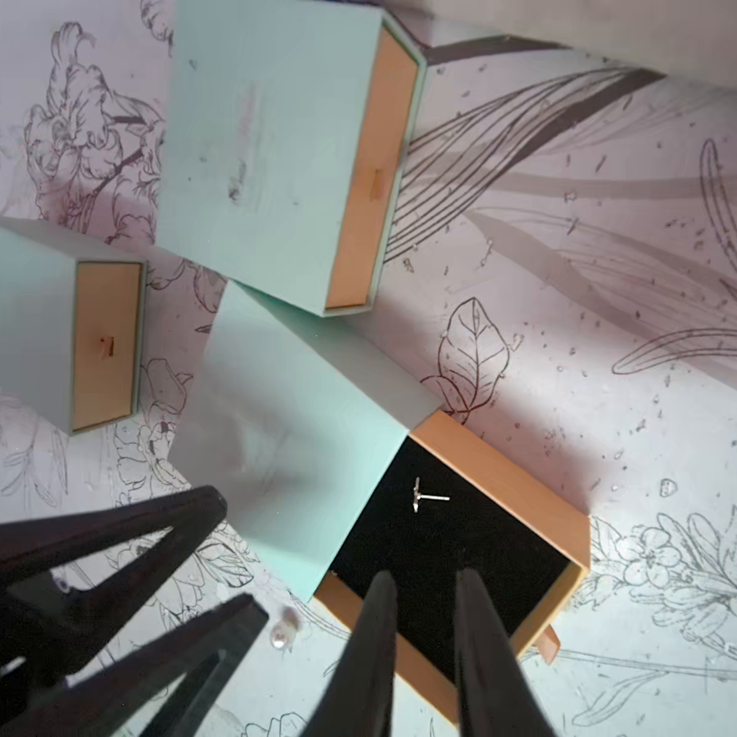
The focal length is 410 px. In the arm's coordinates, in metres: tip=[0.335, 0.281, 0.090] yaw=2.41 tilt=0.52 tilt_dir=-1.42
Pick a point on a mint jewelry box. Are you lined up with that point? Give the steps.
Mint jewelry box: pixel (296, 78)
Spot straight below the gripper: (487, 496)
Error right in the image: about -0.067 m
Error up in the image: about 0.131 m
Image right, in the arm's axes = (cos(yaw), sin(yaw)) = (cos(2.41), sin(2.41)) = (-0.744, 0.668)
Image up, in the arm's axes = (-sin(yaw), cos(yaw)) = (-0.668, -0.744)
Move = error right * image right + error up * image up = -0.067 * (-0.744, 0.668) + 0.131 * (-0.668, -0.744) = (-0.038, -0.142) m
New position = tip + move = (0.335, 0.281) + (-0.038, -0.142) = (0.297, 0.139) m
Distance to move = sqrt((-0.038)^2 + (-0.142)^2) = 0.147 m
Lined up (within 0.02 m)? 0.147 >= 0.02, so no
